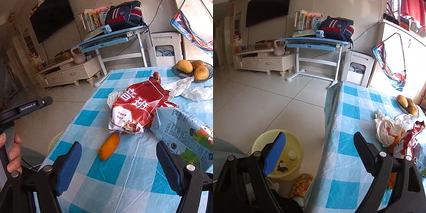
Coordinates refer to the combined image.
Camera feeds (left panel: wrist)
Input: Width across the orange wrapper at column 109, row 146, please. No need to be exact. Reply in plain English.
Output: Just about 2 cm.
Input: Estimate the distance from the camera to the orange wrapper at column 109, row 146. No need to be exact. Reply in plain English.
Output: Looks like 20 cm.
